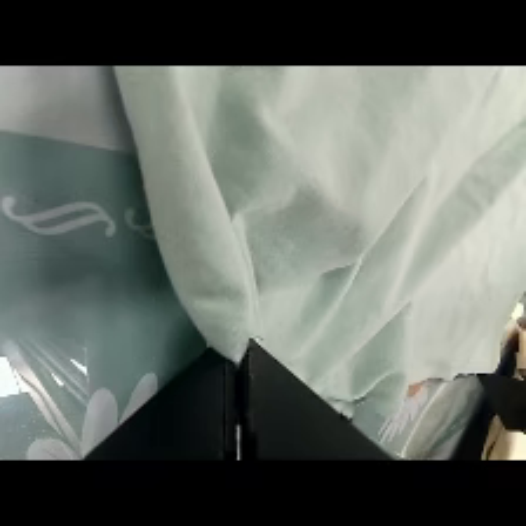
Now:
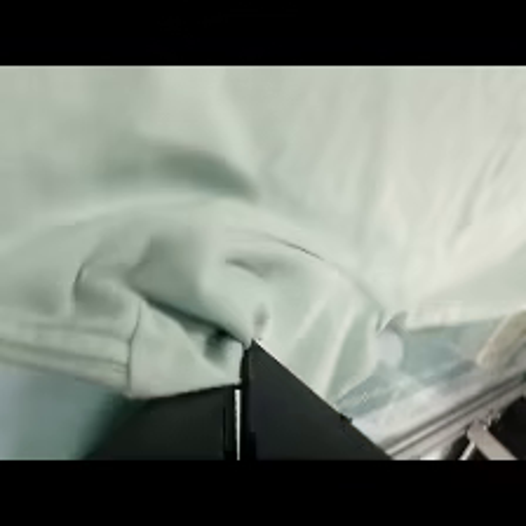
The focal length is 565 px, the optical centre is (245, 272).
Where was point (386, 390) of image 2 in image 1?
out of view
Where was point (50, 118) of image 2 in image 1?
out of view
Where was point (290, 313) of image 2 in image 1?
out of view
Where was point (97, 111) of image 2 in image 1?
out of view
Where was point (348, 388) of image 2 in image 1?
out of view
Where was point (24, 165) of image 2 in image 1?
out of view
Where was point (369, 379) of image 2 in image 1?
out of view
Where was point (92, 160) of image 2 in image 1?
out of view
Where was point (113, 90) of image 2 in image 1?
out of view
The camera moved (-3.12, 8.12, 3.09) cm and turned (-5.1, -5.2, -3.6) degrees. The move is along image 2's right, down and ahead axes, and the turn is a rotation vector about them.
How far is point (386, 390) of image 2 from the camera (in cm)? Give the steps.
In image 1: out of view, so can't triangulate
Estimated depth: about 37.8 cm
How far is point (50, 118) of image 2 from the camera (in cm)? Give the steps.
In image 1: out of view, so can't triangulate
Estimated depth: about 12.7 cm
